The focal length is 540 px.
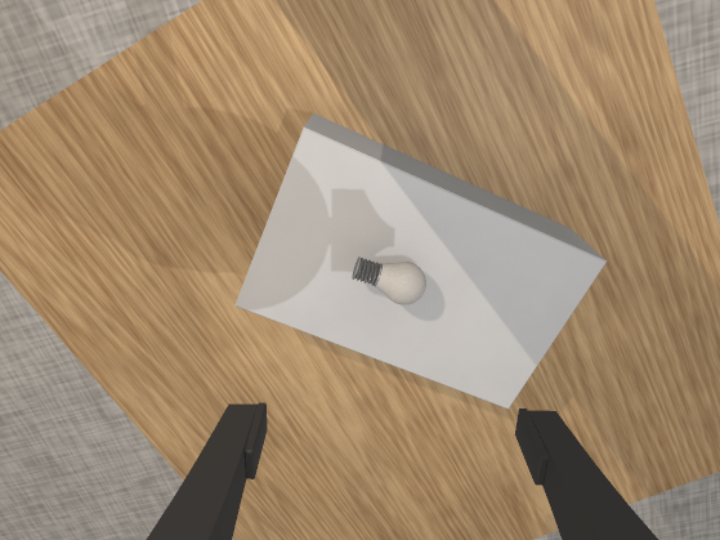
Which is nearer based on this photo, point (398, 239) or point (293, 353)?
point (398, 239)

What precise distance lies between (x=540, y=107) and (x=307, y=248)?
0.149 m

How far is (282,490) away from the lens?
0.402 m

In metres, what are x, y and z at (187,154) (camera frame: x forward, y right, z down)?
(0.304, -0.097, -0.065)

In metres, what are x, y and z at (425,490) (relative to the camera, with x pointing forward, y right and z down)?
(0.401, 0.049, 0.165)

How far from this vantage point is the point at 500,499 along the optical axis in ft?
1.324

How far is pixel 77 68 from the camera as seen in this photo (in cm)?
28.7

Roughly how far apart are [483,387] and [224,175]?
19.0 centimetres

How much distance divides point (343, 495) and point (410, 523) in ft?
0.193

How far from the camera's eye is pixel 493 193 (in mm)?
312

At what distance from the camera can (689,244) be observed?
12.71 inches

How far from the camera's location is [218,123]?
297 millimetres

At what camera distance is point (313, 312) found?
11.15 inches

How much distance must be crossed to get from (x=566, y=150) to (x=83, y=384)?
343mm

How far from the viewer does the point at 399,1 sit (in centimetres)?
27.3

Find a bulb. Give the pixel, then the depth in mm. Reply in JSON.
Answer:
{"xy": [393, 279], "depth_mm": 255}

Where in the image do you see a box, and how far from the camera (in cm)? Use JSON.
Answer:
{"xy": [434, 226], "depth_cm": 26.4}
